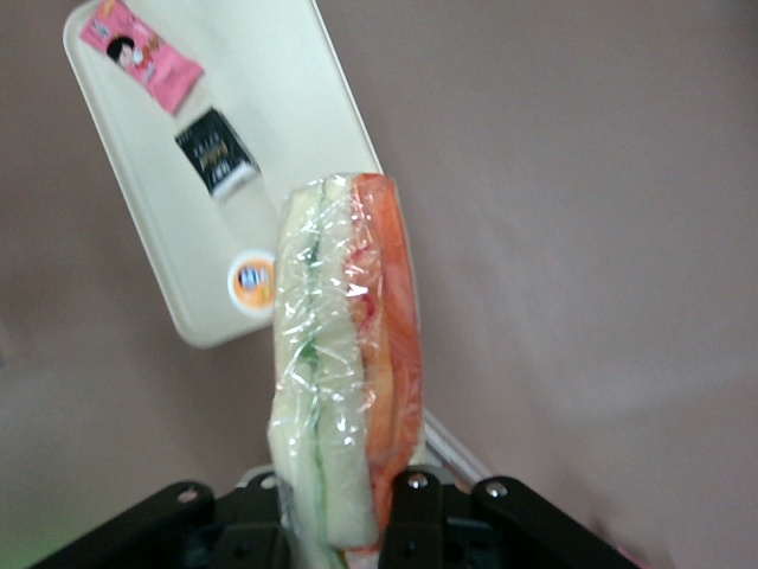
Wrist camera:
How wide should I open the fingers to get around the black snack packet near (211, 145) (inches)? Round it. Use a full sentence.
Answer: In reality, the black snack packet near (211, 145) is 2 inches wide.
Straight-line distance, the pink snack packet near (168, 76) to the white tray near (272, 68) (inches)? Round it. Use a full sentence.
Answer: From the pink snack packet near (168, 76) to the white tray near (272, 68) it is 4 inches.
